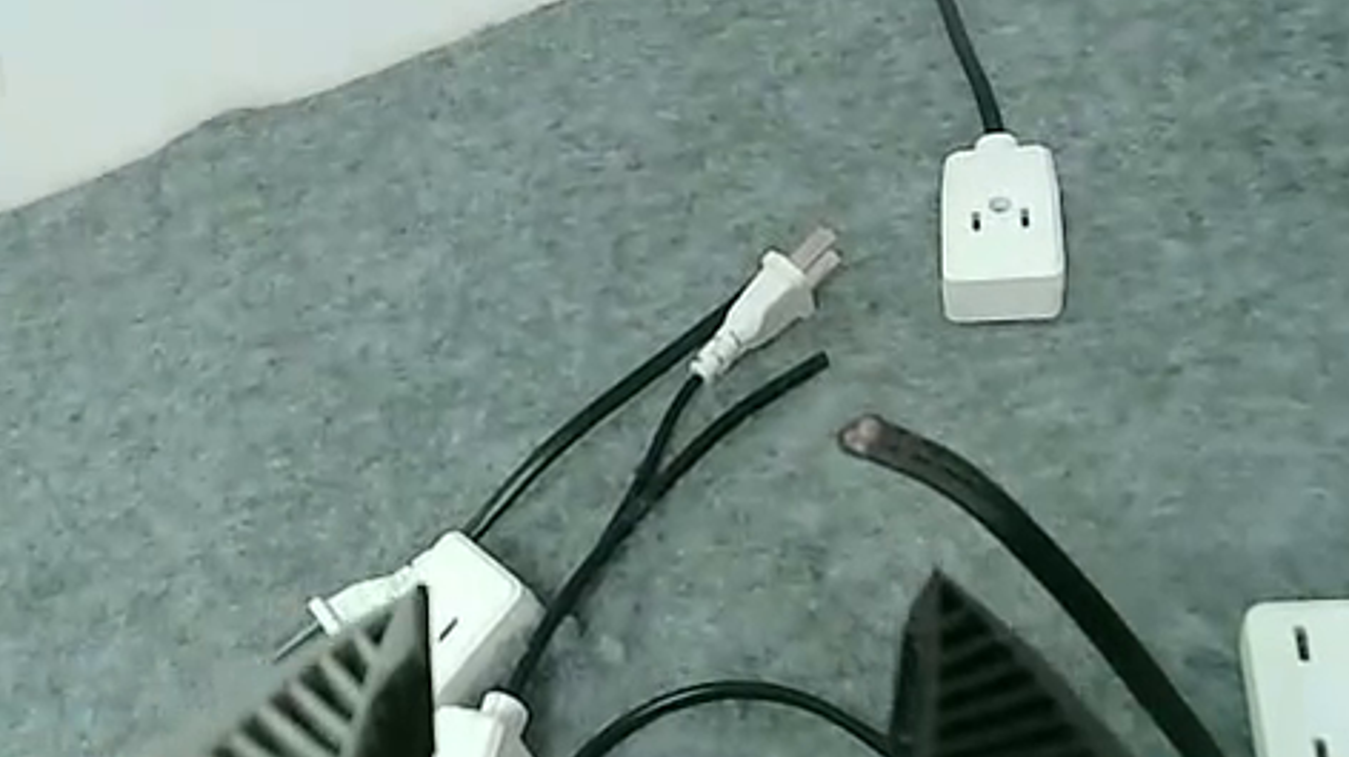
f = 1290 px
Set the gripper width for the white plug block at x=998, y=192: how wide is it? roughly 2.9 centimeters
